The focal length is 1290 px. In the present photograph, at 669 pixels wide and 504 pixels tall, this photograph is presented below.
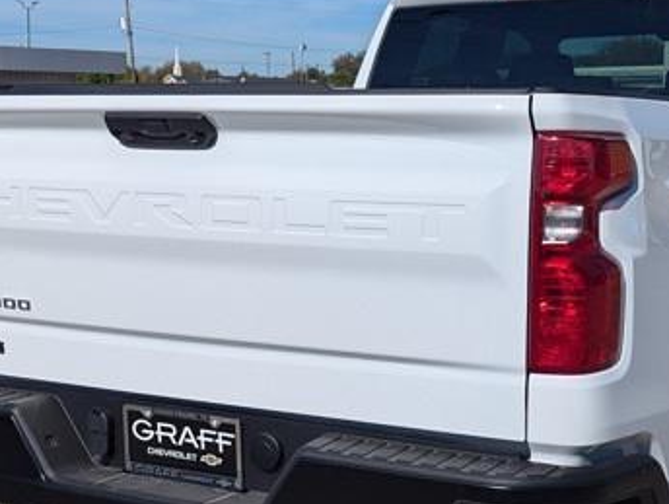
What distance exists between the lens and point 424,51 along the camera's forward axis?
536 centimetres

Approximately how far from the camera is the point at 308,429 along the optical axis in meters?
3.03

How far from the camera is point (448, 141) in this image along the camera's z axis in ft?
9.18

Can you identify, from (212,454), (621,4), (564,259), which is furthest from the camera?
(621,4)

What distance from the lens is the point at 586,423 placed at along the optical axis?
8.93 feet

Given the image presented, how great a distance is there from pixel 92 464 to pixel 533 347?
129 cm

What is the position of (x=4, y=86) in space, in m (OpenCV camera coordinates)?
(-0.94, -0.47, 3.77)

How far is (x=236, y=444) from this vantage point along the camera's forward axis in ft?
10.3

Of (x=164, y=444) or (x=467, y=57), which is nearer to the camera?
(x=164, y=444)

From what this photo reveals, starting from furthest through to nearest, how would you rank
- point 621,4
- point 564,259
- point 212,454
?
point 621,4, point 212,454, point 564,259

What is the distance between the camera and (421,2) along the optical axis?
17.8 ft

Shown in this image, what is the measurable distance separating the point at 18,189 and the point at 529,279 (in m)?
1.45

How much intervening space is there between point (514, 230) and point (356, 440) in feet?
2.04

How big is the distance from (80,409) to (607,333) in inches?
56.7

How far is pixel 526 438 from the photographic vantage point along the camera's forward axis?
275cm

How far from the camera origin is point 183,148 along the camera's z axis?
3184mm

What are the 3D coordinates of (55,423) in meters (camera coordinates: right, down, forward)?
(-0.73, 0.45, 3.42)

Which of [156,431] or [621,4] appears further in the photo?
[621,4]

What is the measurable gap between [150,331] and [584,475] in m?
1.18

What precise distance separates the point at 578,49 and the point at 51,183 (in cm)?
239

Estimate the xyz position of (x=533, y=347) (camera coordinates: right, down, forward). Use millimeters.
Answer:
(425, 203, 2730)

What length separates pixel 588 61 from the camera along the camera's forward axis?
16.4 ft

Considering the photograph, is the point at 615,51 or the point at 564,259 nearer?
the point at 564,259
